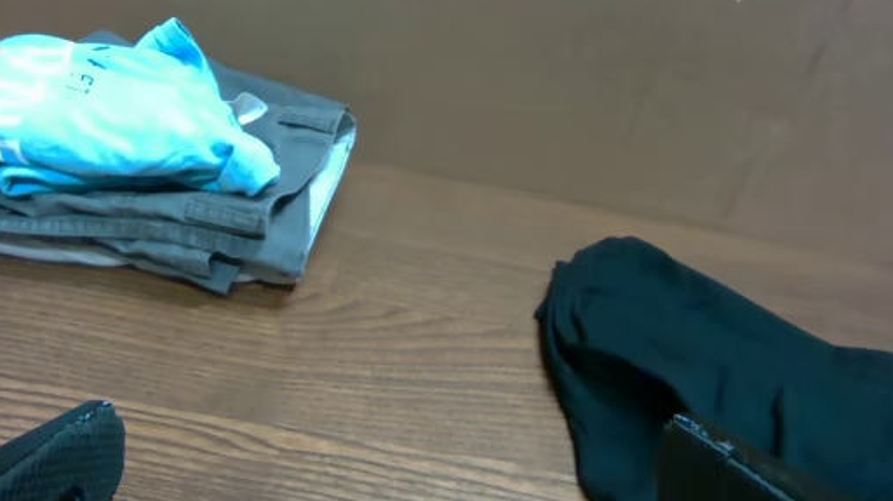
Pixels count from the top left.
By how much, and which way, is the cloth near [70, 117] off to the side of the gripper?
left by 19.2 centimetres
Which way must you shift to be aligned with the black garment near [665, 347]: left or right?
right
Along the tool's pointing axis, how far past the tip is the black garment?
23.3 centimetres
Guess how far the cloth near [70, 117] is from the lens.
33.0 centimetres
